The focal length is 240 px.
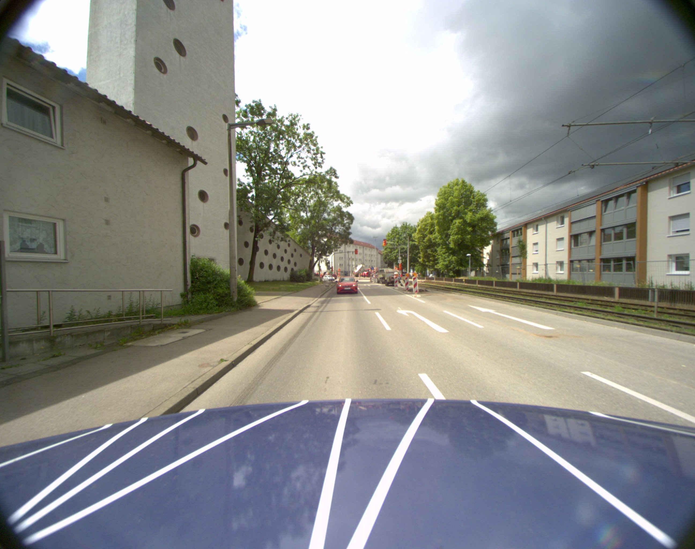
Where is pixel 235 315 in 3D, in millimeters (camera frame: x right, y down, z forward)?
(-4366, 1485, 9427)

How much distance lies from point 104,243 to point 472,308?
13.3 meters

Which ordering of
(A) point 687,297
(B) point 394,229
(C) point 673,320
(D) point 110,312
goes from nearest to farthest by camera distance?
1. (D) point 110,312
2. (C) point 673,320
3. (A) point 687,297
4. (B) point 394,229

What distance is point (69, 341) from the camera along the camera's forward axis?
4.93m

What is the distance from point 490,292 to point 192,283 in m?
20.9

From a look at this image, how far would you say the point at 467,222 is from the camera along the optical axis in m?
40.4

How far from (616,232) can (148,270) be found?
33249 millimetres

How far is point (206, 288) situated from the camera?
31.7 feet

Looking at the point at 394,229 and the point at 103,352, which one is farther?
the point at 394,229

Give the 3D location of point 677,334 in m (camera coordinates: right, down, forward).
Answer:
(8.85, 1.56, 6.58)

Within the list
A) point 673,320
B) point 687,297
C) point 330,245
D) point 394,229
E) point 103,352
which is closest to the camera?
point 103,352

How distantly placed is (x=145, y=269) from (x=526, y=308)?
1459 cm

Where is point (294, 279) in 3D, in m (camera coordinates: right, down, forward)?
(-7.65, 0.41, 34.24)

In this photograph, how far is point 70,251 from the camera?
6058 mm

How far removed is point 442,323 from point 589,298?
12.2 meters

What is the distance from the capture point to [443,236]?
42.9 m

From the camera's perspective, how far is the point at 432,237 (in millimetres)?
45071

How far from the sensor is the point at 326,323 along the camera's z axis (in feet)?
27.4

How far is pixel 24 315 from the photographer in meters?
5.29

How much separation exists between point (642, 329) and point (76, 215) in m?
15.7

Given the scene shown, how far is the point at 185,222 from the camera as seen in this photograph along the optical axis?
9522 millimetres

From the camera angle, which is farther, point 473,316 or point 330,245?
point 330,245
